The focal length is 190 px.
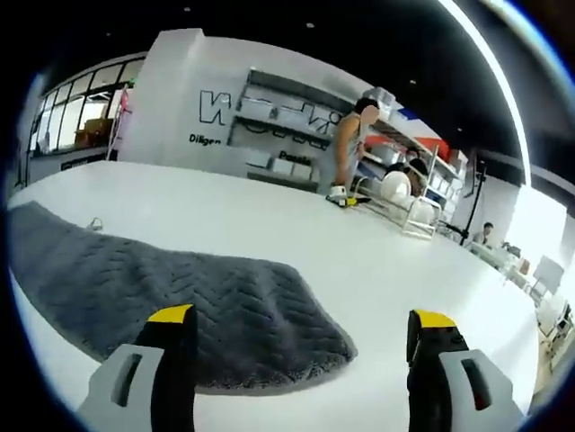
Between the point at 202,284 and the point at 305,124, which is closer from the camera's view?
the point at 202,284

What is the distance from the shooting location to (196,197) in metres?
0.45

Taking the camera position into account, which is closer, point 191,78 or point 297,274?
point 297,274

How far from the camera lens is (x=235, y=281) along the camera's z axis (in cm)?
19.4

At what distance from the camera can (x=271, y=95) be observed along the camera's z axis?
7.072ft

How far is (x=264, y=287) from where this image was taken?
0.643 ft

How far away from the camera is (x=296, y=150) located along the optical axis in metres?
2.55

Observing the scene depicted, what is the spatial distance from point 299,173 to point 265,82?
1302 mm

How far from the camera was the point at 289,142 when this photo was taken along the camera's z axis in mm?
2482

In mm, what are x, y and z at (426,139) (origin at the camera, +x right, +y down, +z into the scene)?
(2757, -1825, 3117)

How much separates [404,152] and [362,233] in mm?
3339

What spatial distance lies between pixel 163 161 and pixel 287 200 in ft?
7.79

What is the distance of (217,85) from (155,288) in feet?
9.08

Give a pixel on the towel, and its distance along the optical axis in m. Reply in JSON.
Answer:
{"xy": [228, 319], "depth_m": 0.147}

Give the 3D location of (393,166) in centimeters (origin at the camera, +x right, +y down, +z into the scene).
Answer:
(125.8, -77.9, 221.7)

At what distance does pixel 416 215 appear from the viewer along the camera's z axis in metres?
0.69

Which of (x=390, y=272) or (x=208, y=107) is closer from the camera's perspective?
(x=390, y=272)

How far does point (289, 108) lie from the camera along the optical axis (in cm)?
229.8
